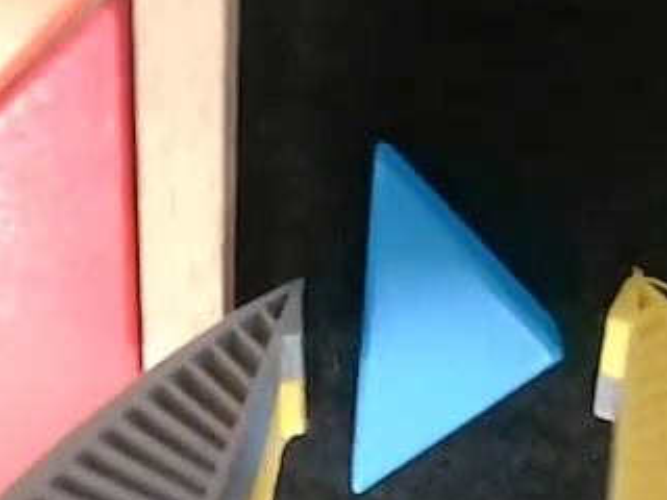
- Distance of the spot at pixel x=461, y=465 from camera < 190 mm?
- yes
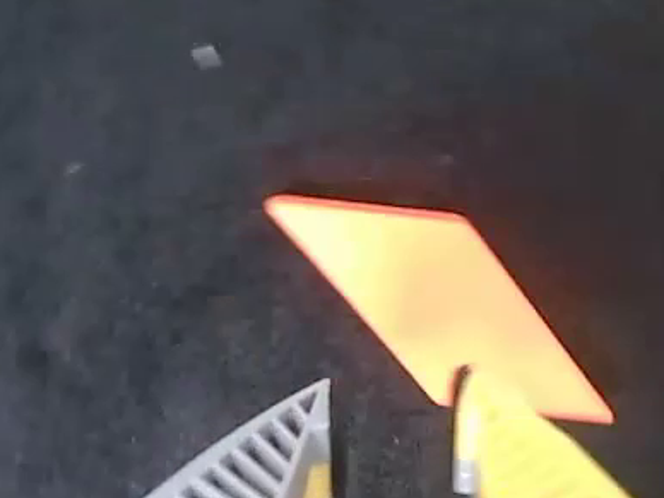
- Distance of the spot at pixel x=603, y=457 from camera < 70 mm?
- no
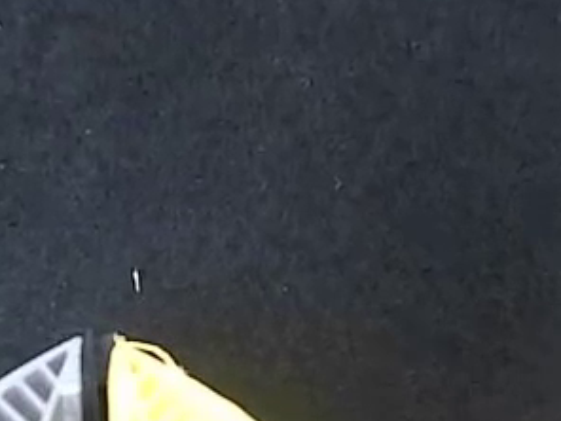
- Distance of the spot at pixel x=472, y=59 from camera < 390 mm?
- yes
